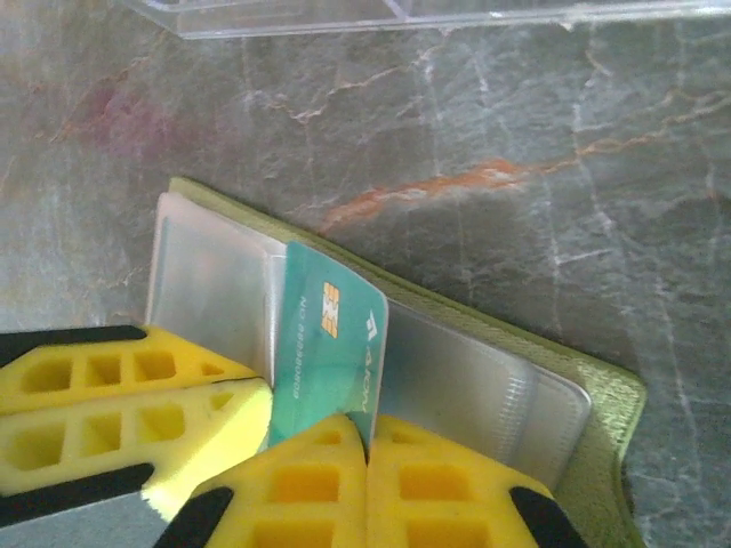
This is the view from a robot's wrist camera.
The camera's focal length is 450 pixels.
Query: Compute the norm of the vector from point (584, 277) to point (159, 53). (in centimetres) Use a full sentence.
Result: distance from point (584, 277) to point (159, 53) is roughly 16.9 cm
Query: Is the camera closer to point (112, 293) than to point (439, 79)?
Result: nope
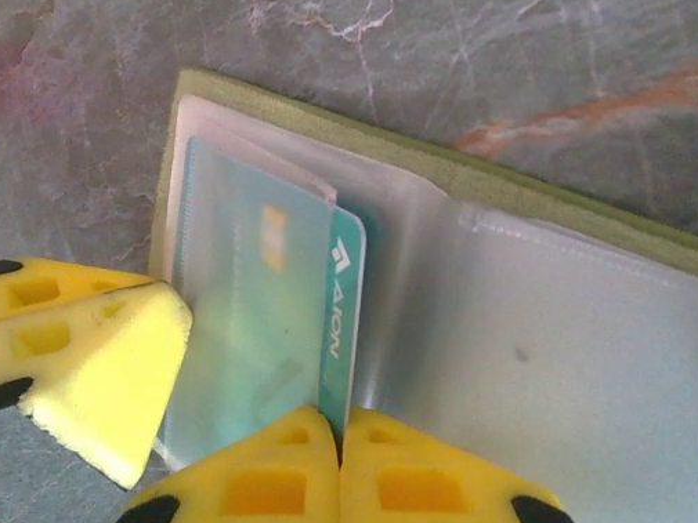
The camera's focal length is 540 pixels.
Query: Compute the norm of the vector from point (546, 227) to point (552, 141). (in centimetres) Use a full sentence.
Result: distance from point (546, 227) to point (552, 141) is roughly 1.3 cm
